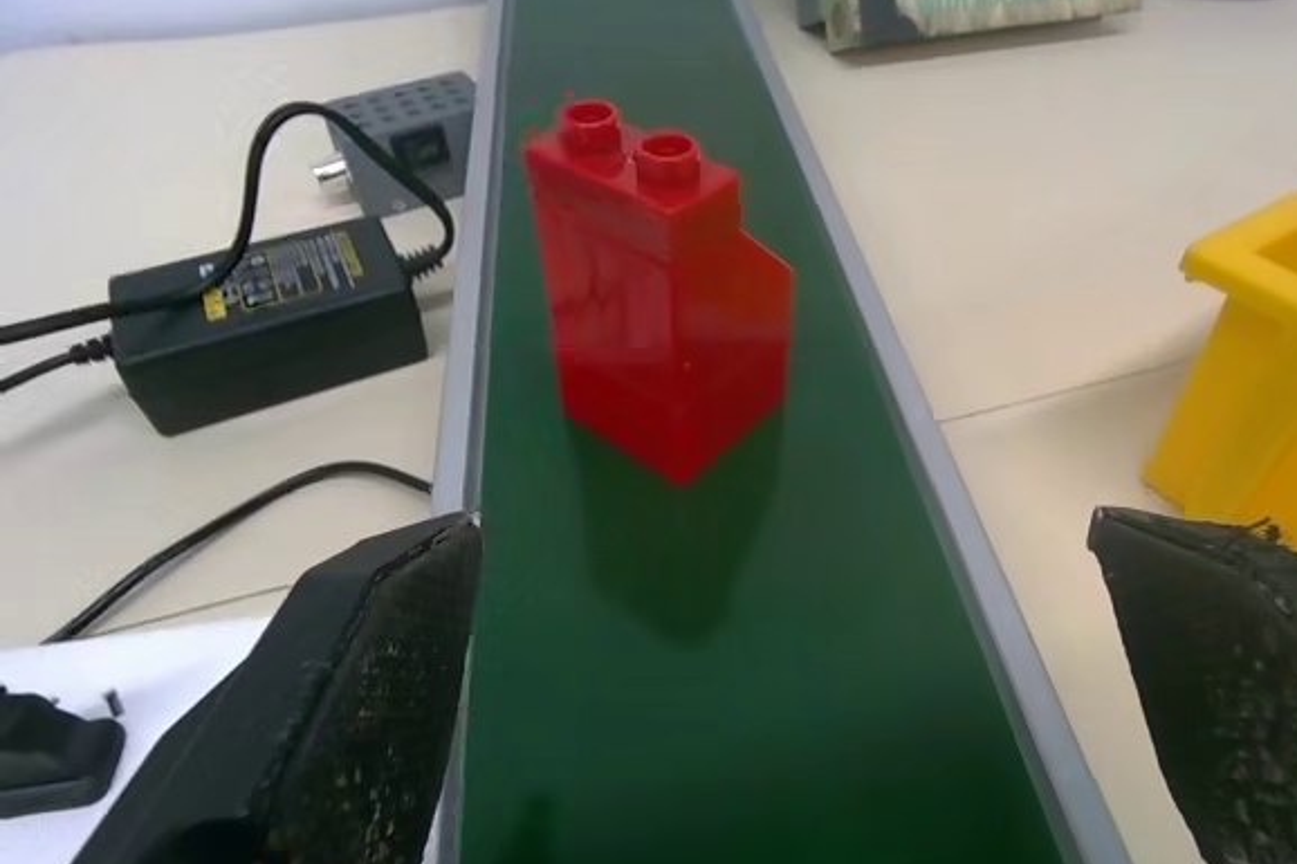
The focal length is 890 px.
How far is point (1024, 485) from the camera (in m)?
0.26
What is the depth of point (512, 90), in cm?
28.5
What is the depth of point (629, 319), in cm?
15.3
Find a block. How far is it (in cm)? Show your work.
Position in the image: (658, 279)
Edges: (644, 130), (698, 476)
Apparent size = √((698 − 644)² + (476 − 130)²) = 350 px
Actual size ≈ 6.2 cm
Distance from the camera = focal length × actual size ÷ apparent size = 890 × 6.2 ÷ 350 = 15.8 cm
